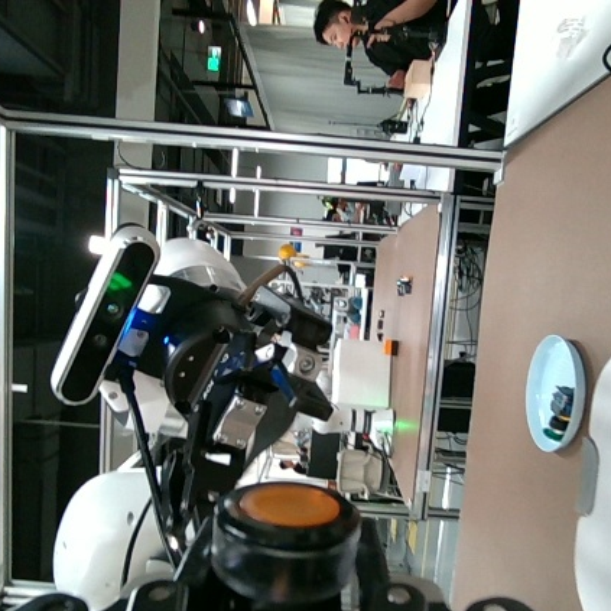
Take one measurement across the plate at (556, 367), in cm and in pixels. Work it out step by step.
True span: about 17.8 cm
Edge pixels: (556, 335), (556, 449)
Apparent span = 449 - 335 = 114 px
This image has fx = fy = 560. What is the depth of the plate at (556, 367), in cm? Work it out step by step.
Depth = focal length * true span / apparent span = 560 * 17.8 / 114 = 87.4 cm
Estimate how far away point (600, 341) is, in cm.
78.2
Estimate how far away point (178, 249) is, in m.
0.457
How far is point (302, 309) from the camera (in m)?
0.342
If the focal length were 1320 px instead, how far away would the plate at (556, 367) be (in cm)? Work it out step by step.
Depth = focal length * true span / apparent span = 1320 * 17.8 / 114 = 206.1 cm
